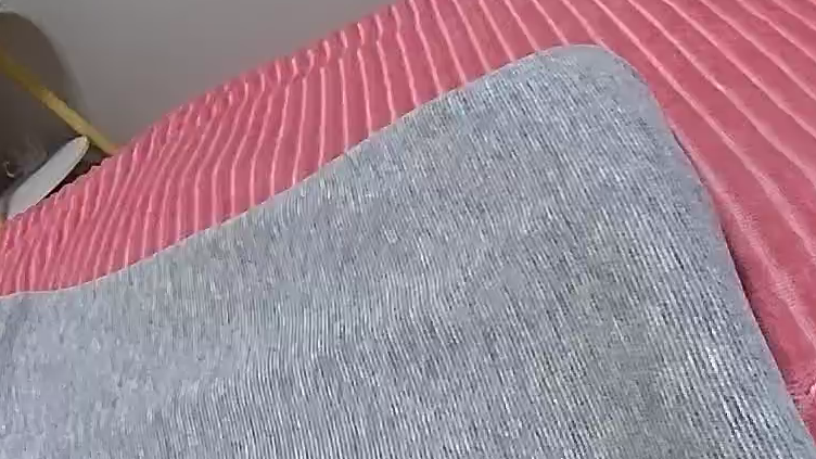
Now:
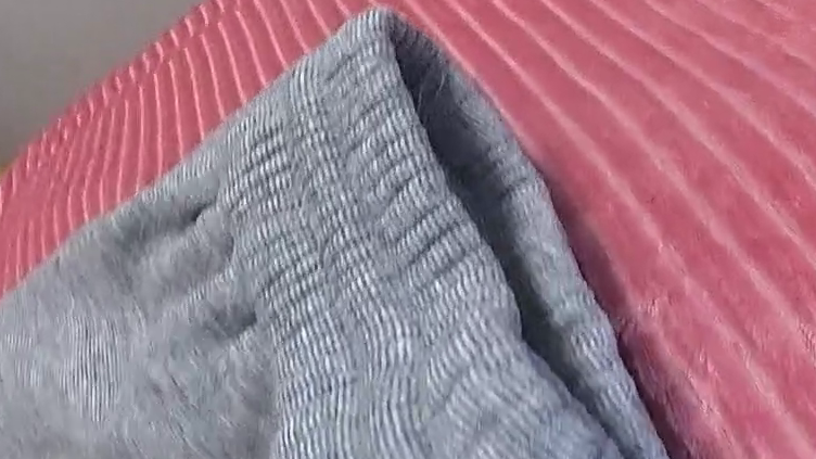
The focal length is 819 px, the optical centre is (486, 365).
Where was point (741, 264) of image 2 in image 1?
out of view
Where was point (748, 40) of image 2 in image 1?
out of view
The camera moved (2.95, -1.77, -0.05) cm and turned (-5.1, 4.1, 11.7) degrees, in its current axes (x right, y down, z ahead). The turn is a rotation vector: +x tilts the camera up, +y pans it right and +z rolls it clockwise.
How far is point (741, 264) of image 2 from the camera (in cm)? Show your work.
Match in image 1: out of view, so can't triangulate
Estimated depth ~ 17.9 cm
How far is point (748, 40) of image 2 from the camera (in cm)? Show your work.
Match in image 1: out of view, so can't triangulate
Estimated depth ~ 21.9 cm
